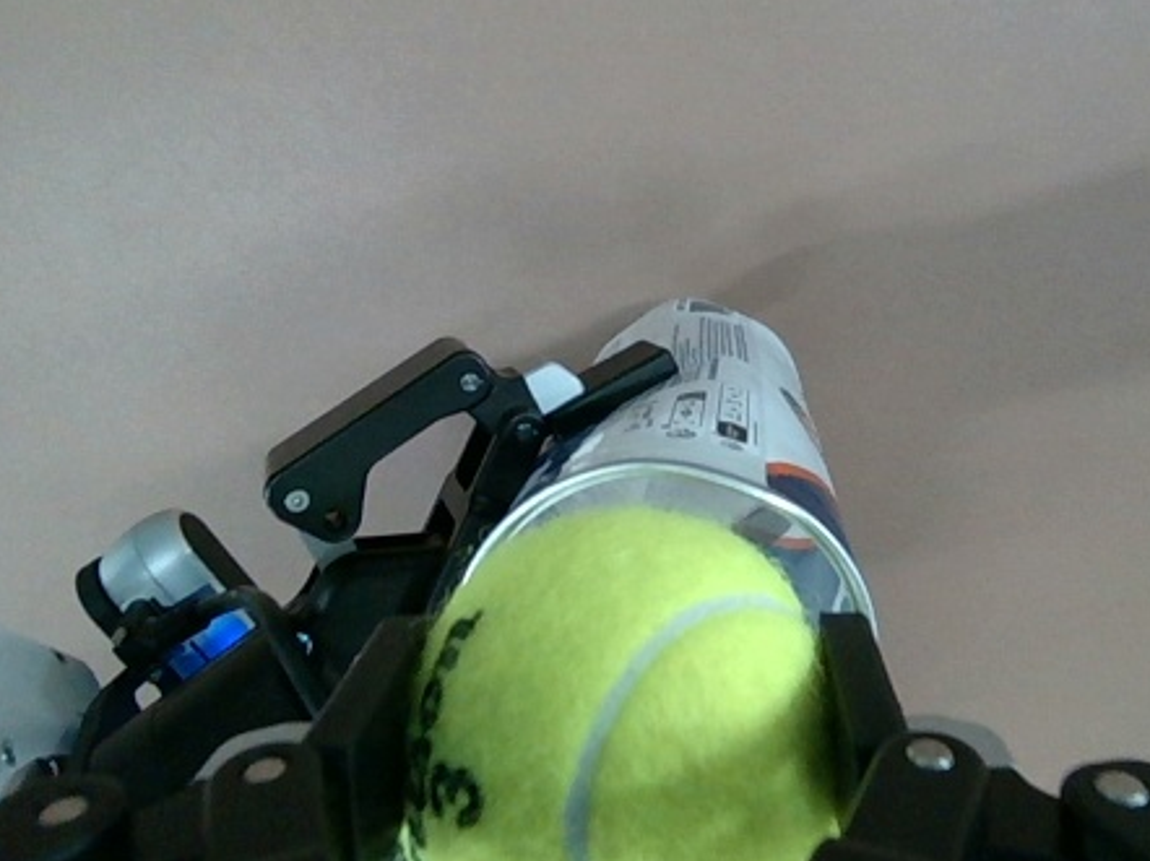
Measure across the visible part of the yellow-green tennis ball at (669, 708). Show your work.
Physical size: about 5.3 cm
Endpoints: (417, 708), (826, 708)
Size in pixels = 826 - 417 = 409 px
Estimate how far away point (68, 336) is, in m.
0.45
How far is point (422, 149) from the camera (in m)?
0.41
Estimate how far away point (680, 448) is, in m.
0.20
